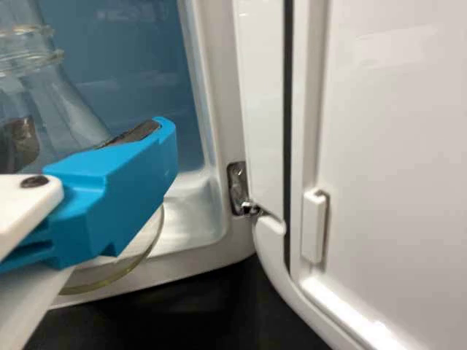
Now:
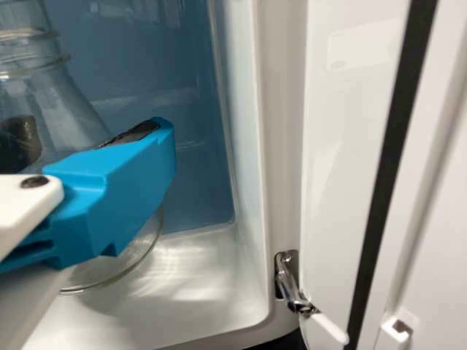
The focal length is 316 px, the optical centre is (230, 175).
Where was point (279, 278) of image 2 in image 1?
[233, 192]
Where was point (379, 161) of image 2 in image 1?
[284, 25]
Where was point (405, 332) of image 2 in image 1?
[323, 197]
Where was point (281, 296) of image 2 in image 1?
[235, 211]
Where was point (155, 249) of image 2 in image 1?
hidden
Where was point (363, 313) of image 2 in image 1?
[291, 191]
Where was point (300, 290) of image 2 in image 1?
[249, 197]
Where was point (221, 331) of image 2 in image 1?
[183, 248]
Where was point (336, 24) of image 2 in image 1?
out of view
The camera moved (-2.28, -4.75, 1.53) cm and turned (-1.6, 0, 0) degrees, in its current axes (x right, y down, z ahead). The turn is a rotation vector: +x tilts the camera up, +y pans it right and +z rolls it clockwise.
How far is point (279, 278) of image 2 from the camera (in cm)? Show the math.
Match in image 1: (233, 192)
Lens distortion: small
Corrected for the turn = (233, 192) rotated by (1.6, 0, 0) degrees = (233, 183)
Parallax in y = 183 - 278 = -95 px
Pixels from centre = 183 - 175 = 8 px
Depth = (focal length * move down - pixels from centre * move ahead) / parallax = (316 * (-4.75) - 8 * 1.53) / (-95) = (-1501 - 12.24) / (-95) = -1513.24 / (-95) = 15.9 cm
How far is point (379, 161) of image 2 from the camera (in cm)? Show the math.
Match in image 1: (284, 25)
Lens distortion: small
Corrected for the turn = (284, 25) rotated by (1.6, 0, 0) degrees = (285, 14)
Parallax in y = 14 - 161 = -147 px
Pixels from centre = 14 - 175 = -161 px
Depth = (focal length * move down - pixels from centre * move ahead) / parallax = (316 * (-4.75) - (-161) * 1.53) / (-147) = (-1501 - (-246.33)) / (-147) = -1254.67 / (-147) = 8.5 cm
